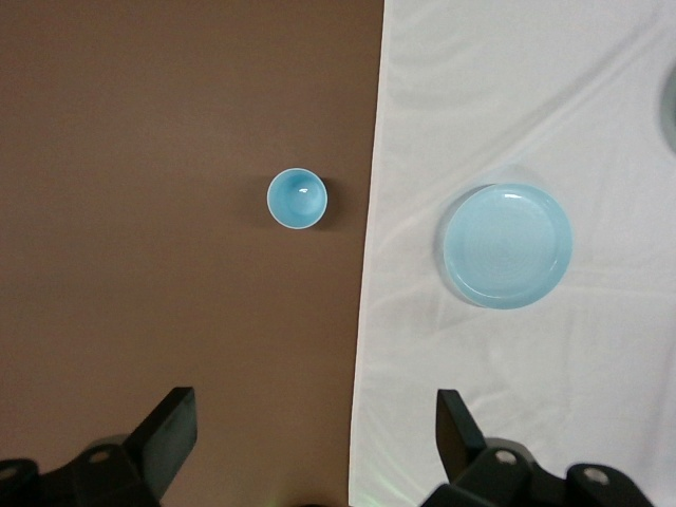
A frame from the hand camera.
Find the true width of the plate at (508, 240).
Answer:
Roughly 0.188 meters
Depth estimate for the plate at (508, 240), please.
Answer:
Roughly 0.596 meters
